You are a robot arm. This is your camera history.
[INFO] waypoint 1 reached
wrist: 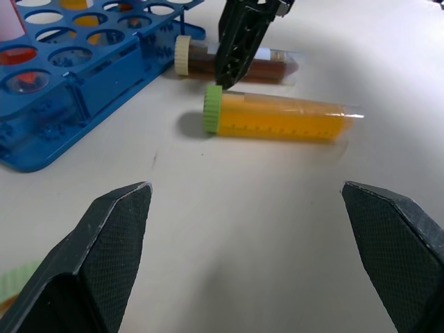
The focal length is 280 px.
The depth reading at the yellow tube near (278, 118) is 197 mm.
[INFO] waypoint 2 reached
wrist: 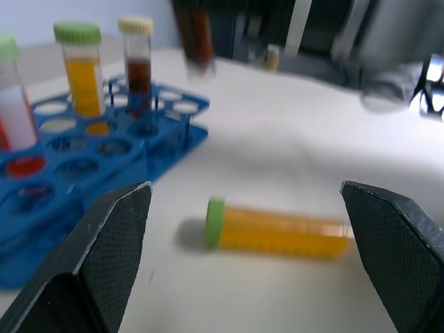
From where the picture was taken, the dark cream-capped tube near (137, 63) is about 295 mm away.
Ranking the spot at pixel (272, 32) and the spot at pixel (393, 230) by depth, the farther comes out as the spot at pixel (272, 32).
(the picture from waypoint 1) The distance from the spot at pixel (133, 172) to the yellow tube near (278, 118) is 108 mm.
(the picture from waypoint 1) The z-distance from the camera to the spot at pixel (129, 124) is 215 mm.
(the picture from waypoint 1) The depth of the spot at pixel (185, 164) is 190 mm.
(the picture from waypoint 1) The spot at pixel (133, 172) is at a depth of 183 mm.
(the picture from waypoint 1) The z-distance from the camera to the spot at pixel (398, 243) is 69 mm.
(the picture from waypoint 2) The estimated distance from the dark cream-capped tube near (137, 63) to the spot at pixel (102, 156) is 136 mm.
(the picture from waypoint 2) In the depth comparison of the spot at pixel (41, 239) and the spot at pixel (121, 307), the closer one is the spot at pixel (121, 307).
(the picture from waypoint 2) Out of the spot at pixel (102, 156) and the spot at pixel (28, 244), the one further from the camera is the spot at pixel (102, 156).
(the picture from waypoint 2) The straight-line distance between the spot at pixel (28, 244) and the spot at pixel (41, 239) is 8 mm.
